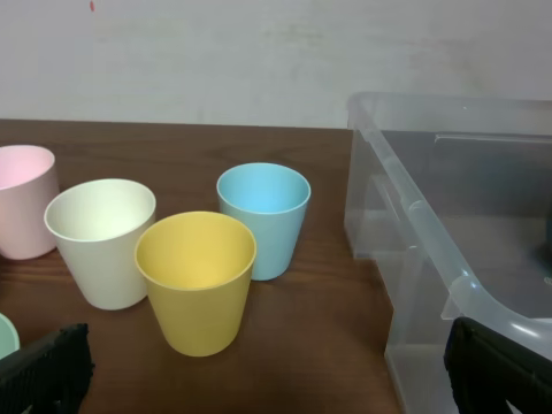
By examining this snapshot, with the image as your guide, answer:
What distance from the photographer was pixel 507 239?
0.398m

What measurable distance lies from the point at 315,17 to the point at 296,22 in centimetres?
2.8

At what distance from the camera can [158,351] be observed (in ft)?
0.881

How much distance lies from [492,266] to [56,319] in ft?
1.275

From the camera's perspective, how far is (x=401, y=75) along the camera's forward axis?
57.4 centimetres

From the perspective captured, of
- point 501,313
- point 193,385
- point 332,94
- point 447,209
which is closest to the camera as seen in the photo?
point 501,313

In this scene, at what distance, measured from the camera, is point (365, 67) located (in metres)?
0.564

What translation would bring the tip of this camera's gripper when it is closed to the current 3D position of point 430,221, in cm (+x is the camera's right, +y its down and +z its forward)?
(8.3, -2.7, 9.7)

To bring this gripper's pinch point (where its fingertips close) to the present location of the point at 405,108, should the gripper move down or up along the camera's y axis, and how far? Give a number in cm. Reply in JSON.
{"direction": "up", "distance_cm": 12.5}

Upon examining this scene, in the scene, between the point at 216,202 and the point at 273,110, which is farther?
the point at 273,110

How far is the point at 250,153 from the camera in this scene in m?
0.529

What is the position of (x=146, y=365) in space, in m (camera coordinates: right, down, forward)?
(-0.092, 0.112, 0.259)

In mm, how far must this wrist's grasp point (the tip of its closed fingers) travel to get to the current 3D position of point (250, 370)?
186

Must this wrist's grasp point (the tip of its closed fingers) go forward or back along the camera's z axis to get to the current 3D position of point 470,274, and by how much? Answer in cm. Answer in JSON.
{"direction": "forward", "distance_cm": 6.4}

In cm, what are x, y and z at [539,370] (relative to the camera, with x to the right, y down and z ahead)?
(4.7, 2.9, 6.8)

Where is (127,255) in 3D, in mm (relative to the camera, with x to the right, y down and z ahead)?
(-104, 34, 256)

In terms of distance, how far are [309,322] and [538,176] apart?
0.296m

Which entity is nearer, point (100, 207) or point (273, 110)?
point (100, 207)

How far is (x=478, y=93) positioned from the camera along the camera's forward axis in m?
0.600

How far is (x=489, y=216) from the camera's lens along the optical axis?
1.401 ft

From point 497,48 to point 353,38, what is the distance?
0.716 feet

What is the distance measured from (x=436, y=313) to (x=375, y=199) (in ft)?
0.411

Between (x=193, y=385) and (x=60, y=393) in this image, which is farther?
(x=193, y=385)

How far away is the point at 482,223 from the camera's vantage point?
42.0cm

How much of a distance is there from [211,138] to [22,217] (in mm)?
308

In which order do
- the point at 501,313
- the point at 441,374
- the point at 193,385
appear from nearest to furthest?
the point at 501,313
the point at 441,374
the point at 193,385

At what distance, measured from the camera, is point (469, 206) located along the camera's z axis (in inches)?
16.43
